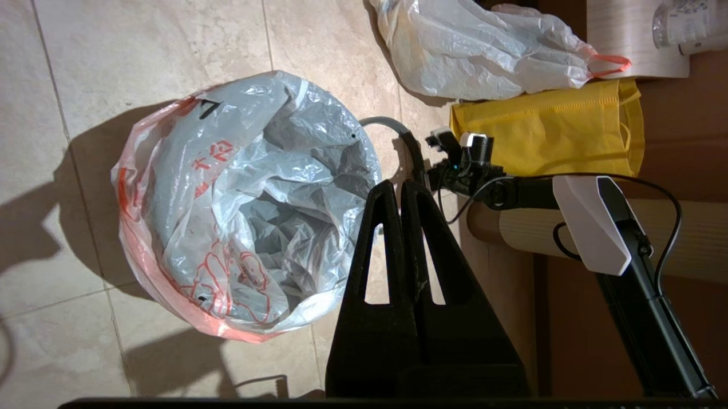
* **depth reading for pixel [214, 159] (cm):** 33.9
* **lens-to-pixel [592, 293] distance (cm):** 109.7
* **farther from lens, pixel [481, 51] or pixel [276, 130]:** pixel [481, 51]
